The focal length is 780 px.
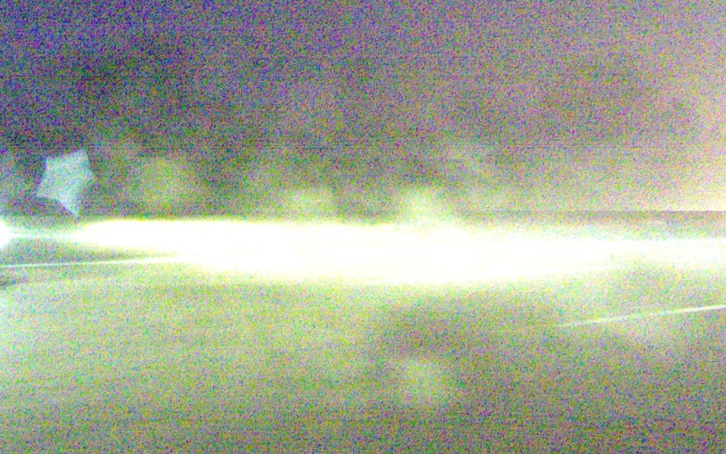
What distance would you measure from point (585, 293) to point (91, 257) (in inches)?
325

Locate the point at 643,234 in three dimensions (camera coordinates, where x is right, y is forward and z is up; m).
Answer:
(8.12, 24.76, -0.17)

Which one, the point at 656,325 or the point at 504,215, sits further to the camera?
the point at 504,215

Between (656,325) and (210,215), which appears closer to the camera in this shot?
(656,325)

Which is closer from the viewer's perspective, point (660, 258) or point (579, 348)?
point (579, 348)

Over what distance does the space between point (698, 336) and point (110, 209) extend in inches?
405

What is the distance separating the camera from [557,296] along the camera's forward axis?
10883 mm

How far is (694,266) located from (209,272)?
359 inches

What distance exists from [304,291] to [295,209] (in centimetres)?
729

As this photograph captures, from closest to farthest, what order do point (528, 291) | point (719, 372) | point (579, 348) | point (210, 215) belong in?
1. point (719, 372)
2. point (579, 348)
3. point (528, 291)
4. point (210, 215)

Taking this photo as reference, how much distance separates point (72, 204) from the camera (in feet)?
55.4

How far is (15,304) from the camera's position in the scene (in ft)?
27.4

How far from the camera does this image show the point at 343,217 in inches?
719

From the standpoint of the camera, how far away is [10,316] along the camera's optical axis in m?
7.62

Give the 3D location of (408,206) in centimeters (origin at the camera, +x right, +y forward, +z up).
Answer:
(105, 1959, 48)

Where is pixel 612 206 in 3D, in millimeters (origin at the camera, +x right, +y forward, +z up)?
(7390, 25104, 618)

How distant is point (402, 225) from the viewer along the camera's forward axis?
767 inches

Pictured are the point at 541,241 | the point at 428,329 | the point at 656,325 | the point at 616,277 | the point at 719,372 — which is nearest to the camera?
the point at 719,372

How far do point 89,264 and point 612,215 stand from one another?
674 inches

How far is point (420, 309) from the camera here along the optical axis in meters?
9.44

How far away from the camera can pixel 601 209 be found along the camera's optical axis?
24.8 metres

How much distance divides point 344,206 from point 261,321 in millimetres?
10321

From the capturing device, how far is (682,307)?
33.8 ft
